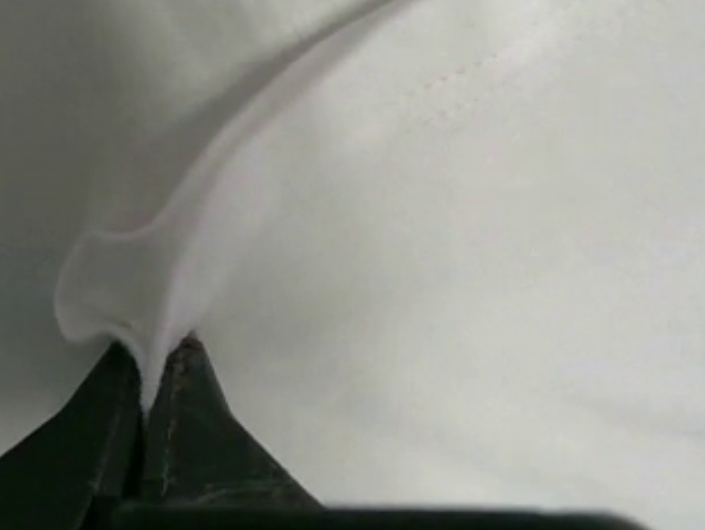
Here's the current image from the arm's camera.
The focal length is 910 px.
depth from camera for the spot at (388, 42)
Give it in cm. The depth is 11.9cm.
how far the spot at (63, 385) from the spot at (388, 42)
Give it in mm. I'd say 76mm.
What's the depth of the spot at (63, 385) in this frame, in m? That's 0.145m.
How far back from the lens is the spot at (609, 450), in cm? The camera is 18.6cm from the spot at (609, 450).
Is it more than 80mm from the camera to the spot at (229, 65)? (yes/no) yes
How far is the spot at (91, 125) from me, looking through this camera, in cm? Somewhere near 11.6cm.
